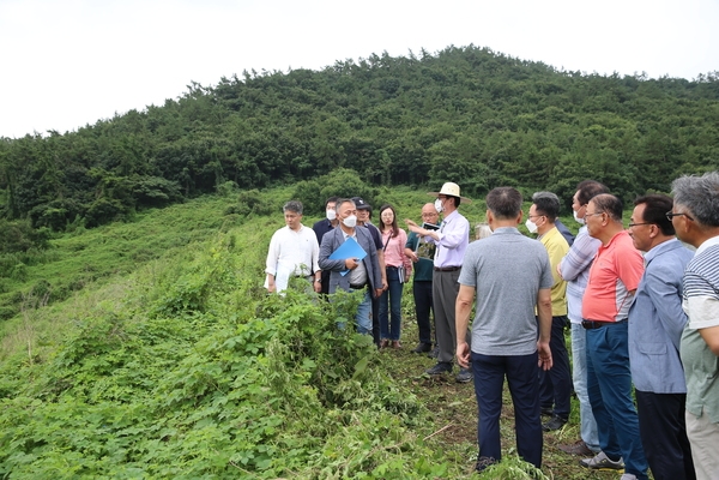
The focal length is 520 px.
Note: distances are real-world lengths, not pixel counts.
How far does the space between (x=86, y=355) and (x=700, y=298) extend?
5.10 m

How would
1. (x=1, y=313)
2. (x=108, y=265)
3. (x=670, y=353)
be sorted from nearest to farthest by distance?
(x=670, y=353) < (x=1, y=313) < (x=108, y=265)

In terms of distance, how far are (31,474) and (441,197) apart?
12.6 ft

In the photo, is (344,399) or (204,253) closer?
(344,399)

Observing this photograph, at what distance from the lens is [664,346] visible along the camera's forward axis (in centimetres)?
256

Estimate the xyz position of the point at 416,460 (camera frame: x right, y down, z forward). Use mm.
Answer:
(284, 1097, 2580)

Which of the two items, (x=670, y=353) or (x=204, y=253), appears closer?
(x=670, y=353)

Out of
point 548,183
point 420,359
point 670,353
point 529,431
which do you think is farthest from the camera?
point 548,183

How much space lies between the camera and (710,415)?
7.01ft

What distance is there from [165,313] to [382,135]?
5321cm

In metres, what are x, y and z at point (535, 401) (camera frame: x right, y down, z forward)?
(1.03, 0.95, 3.05)

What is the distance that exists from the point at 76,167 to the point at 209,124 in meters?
19.9

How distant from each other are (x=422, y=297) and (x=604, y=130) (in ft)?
163

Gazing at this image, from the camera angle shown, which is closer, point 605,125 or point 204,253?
point 204,253

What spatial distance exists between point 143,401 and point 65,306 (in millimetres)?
15096

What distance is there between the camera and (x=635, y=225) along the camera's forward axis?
272cm

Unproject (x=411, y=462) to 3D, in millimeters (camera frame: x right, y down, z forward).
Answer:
(264, 1126, 2621)

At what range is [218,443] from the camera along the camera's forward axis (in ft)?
9.91

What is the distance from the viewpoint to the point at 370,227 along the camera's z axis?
19.4ft

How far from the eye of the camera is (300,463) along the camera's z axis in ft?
9.07

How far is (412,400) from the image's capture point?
3891 millimetres

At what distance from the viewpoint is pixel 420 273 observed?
5938 mm

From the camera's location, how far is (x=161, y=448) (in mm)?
3213
